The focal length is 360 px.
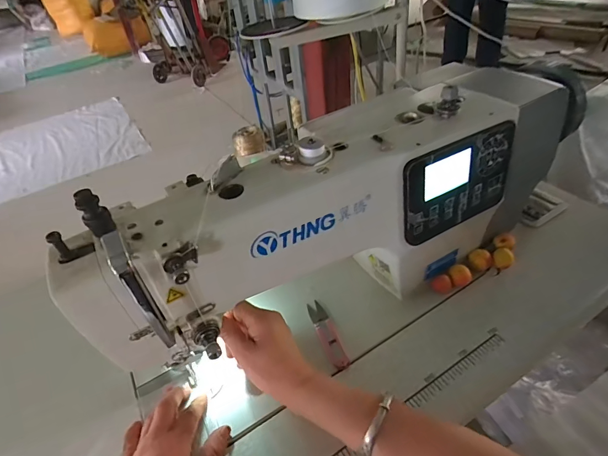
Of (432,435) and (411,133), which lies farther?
(411,133)

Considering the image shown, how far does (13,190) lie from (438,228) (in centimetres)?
245.8

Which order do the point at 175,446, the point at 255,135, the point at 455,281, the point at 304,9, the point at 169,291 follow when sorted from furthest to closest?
the point at 255,135
the point at 304,9
the point at 455,281
the point at 175,446
the point at 169,291

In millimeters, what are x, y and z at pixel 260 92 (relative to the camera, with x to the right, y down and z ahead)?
(-222, -695, 1866)

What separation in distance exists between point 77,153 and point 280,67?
1540 mm

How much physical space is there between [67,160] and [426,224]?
8.333 feet

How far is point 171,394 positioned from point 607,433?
27.36 inches

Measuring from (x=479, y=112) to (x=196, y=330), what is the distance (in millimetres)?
346

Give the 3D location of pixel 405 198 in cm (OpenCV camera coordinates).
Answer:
(10.0, -2.9, 35.8)

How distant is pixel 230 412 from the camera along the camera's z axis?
397 millimetres

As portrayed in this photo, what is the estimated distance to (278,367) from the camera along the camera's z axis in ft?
1.167

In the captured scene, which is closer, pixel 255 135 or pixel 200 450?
pixel 200 450

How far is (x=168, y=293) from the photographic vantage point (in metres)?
0.292

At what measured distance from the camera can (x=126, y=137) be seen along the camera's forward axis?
2.419m

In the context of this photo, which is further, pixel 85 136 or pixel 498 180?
pixel 85 136

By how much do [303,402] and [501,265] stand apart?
0.323 meters

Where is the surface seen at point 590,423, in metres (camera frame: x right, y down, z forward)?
(0.481, 0.329, 0.611)

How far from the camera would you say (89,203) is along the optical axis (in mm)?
277

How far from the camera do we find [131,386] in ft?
1.418

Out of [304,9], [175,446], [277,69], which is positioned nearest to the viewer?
[175,446]

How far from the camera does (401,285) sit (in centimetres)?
45.3

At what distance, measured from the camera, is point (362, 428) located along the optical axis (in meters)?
0.327

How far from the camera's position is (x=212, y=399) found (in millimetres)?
407
